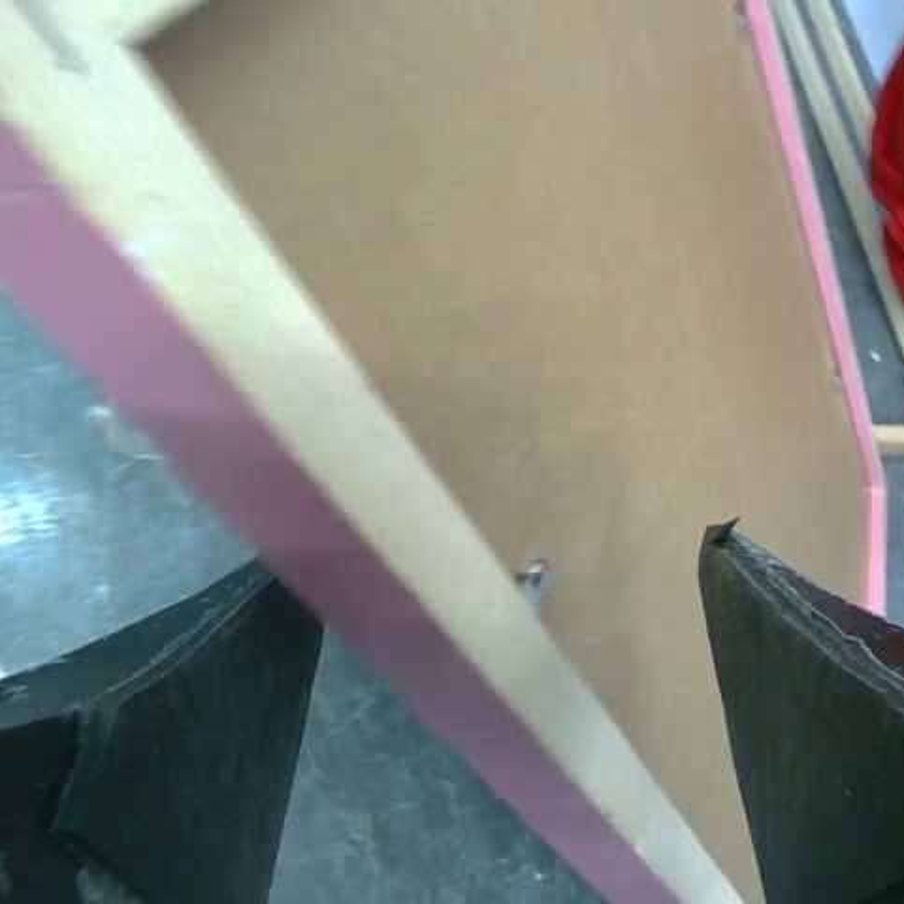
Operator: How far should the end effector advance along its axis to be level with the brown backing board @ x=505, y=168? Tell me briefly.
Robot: About 7.8 centimetres along the axis.
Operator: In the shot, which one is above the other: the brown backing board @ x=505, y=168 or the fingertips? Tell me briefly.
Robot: In the shot, the brown backing board @ x=505, y=168 is above the fingertips.
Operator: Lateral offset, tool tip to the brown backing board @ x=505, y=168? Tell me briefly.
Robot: My estimate is 0.2 centimetres left.
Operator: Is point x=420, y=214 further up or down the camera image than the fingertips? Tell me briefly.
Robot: Point x=420, y=214 is further up in the camera image.
